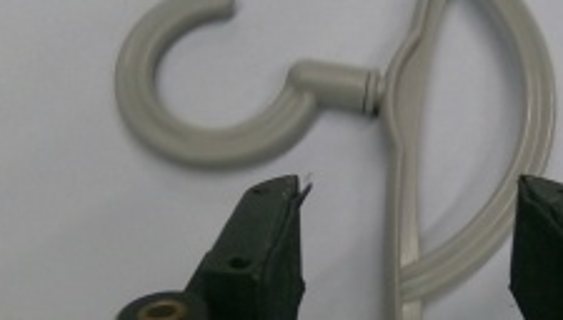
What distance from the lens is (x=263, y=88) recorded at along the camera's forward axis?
0.581ft

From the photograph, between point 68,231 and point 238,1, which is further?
point 238,1

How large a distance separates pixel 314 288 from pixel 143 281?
48mm

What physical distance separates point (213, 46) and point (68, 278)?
8.4 centimetres

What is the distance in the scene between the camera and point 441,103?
6.71 inches

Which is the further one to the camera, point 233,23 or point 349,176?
point 233,23

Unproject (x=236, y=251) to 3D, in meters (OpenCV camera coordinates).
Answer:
(-0.006, 0.013, 0.078)

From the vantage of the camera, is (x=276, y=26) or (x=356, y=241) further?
(x=276, y=26)

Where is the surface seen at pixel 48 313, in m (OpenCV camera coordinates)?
(-0.063, 0.042, 0.155)

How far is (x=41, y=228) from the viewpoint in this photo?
0.541 feet

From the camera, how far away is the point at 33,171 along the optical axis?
172mm

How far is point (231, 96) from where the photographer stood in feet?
0.58

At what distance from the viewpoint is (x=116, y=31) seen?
0.19m

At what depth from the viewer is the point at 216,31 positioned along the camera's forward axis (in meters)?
0.19

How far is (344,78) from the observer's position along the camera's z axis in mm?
172

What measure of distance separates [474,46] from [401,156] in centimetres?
4.9

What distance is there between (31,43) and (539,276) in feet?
0.56

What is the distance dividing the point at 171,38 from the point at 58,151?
50 millimetres

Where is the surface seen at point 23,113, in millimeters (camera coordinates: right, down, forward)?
(-79, -14, 180)

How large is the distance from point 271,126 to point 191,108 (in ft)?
0.09

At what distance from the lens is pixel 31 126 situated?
178 mm
